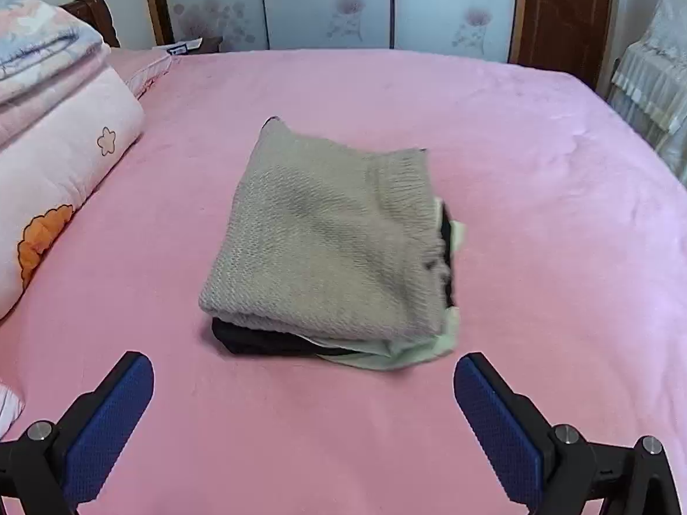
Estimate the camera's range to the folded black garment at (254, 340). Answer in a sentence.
From the lens, the folded black garment at (254, 340) is about 376 mm away.
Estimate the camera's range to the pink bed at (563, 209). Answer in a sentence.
From the lens, the pink bed at (563, 209) is about 509 mm away.
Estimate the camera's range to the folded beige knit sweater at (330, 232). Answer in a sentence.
From the lens, the folded beige knit sweater at (330, 232) is about 389 mm away.
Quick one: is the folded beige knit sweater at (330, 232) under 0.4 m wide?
Yes
